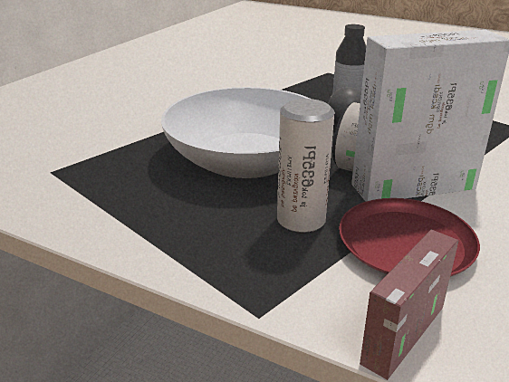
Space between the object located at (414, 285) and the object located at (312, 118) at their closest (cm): 13
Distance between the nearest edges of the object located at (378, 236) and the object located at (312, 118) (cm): 2
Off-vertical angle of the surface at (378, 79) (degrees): 1
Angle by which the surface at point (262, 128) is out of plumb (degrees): 53
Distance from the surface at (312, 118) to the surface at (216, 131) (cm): 29
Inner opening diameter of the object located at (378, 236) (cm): 14
